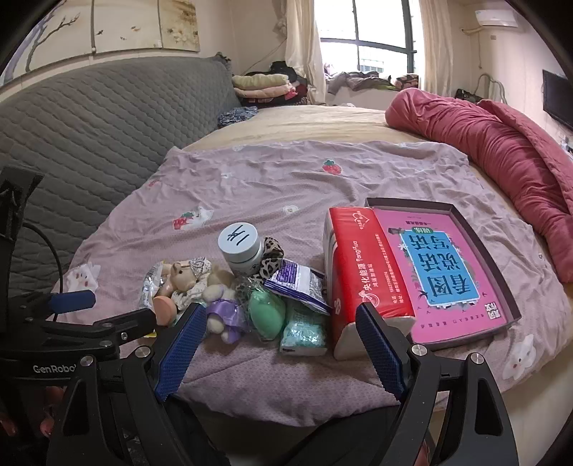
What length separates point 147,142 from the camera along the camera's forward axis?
71.2cm

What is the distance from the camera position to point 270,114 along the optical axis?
1.386 meters

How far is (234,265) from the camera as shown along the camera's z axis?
10.18 inches

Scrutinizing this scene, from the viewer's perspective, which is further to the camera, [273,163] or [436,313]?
[273,163]

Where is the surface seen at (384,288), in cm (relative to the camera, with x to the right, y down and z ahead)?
(9.7, 4.1, 19.4)

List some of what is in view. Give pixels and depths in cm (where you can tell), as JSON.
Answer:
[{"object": "grey quilted headboard", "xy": [89, 118]}, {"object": "blue-white sachet", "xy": [297, 283], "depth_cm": 23.1}, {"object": "leopard scrunchie", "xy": [272, 258], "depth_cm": 26.8}, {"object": "teal tissue pack", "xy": [304, 329], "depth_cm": 22.6}, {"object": "pink book", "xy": [444, 272], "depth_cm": 28.8}, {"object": "red tissue pack", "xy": [354, 272], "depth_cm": 21.2}]

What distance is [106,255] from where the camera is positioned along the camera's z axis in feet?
1.259

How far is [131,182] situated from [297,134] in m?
0.710

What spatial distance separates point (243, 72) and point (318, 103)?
956 mm

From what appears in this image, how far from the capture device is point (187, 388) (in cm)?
22.1

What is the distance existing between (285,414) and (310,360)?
0.271 ft

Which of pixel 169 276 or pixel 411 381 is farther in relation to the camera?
pixel 169 276

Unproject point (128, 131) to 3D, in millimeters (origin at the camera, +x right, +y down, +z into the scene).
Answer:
(-587, -431, 604)

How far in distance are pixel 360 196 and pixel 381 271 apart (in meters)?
0.288

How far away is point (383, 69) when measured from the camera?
2444mm

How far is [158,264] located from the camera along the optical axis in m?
0.265

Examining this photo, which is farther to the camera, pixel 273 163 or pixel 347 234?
pixel 273 163

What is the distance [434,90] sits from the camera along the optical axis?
1856 millimetres
